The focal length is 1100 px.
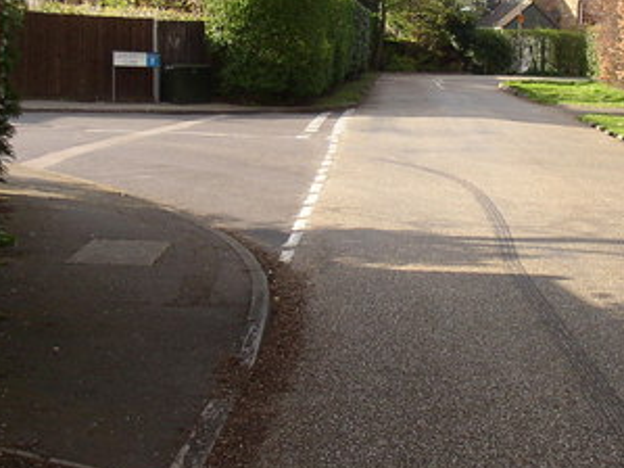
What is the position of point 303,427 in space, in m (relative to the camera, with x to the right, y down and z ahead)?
(-0.04, 0.97, 5.65)

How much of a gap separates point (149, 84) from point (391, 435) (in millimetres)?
26857

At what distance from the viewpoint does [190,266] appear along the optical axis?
9329 millimetres

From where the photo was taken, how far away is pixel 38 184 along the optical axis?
1373 centimetres

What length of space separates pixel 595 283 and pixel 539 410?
349cm

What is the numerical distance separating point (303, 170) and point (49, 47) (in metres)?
16.5

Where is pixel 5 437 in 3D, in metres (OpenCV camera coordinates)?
(-1.42, 0.94, 5.23)

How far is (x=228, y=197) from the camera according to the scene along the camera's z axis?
45.9 feet

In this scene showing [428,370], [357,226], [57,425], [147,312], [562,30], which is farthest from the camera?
[562,30]

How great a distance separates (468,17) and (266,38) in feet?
138

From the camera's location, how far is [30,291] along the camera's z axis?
8.11m

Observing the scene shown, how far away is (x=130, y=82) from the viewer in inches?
1232

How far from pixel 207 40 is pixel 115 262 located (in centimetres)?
2296

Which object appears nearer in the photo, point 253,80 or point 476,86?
point 253,80

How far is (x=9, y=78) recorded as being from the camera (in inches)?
441

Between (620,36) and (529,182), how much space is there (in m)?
29.1

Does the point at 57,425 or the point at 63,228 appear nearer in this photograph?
the point at 57,425

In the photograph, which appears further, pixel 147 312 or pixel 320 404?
pixel 147 312

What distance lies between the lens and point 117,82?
3134cm

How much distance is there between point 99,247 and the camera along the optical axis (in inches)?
389

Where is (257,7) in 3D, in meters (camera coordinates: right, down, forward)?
(-1.49, -6.22, 30.14)

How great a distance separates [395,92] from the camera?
4104 cm

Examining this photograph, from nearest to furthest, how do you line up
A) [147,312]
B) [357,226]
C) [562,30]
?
1. [147,312]
2. [357,226]
3. [562,30]
